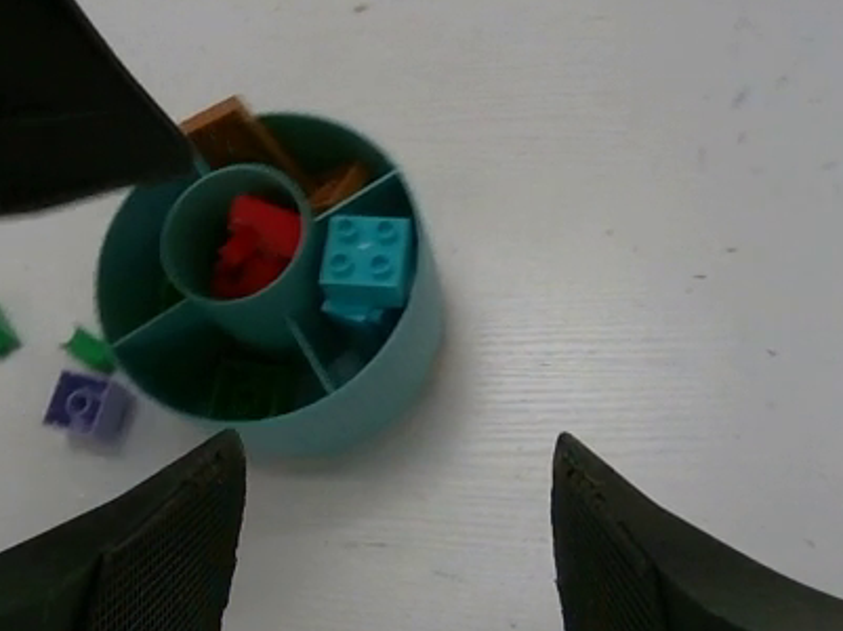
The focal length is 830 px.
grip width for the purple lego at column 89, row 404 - 4.0 cm
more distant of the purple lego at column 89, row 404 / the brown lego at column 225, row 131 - The purple lego
